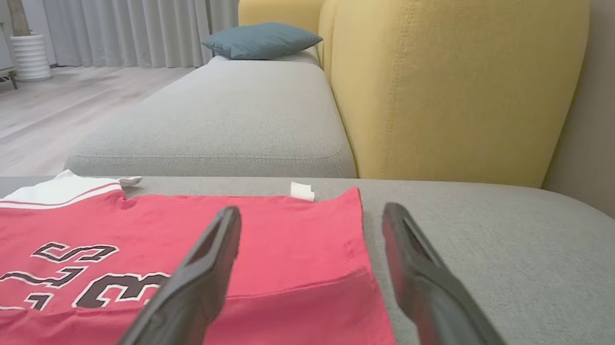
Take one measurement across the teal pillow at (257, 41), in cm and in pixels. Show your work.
Real size ≈ 56.8 cm
Endpoints: (207, 47), (318, 36)
Size in pixels = √((318 − 207)² + (47 − 36)²) = 112 px
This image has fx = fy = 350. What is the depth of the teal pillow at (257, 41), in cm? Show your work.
Distance from the camera = focal length × real size / size in pixels = 350 × 56.8 / 112 = 177.5 cm
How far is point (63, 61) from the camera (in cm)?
359.8
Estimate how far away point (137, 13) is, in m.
3.419
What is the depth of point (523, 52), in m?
0.493
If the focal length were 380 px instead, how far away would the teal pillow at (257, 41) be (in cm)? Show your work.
Distance from the camera = focal length × real size / size in pixels = 380 × 56.8 / 112 = 192.7 cm
